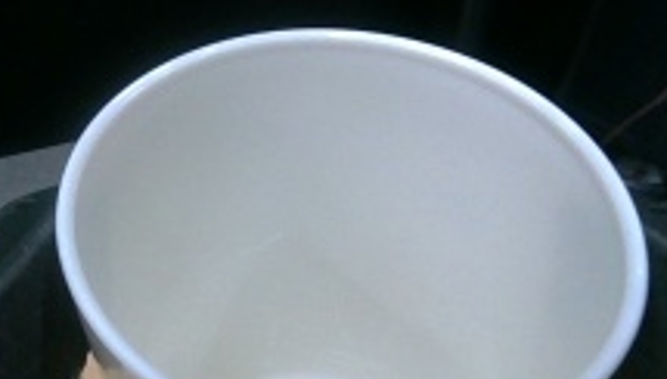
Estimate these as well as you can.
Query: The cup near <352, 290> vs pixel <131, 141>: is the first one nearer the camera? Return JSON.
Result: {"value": false}
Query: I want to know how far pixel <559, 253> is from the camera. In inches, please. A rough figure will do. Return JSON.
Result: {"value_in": 4}
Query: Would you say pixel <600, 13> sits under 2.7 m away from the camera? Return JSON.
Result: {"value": true}
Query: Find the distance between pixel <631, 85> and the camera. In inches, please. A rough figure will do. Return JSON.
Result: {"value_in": 56}
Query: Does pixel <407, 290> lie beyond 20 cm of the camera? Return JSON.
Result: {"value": false}
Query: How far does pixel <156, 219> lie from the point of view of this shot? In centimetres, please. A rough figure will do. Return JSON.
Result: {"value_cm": 10}
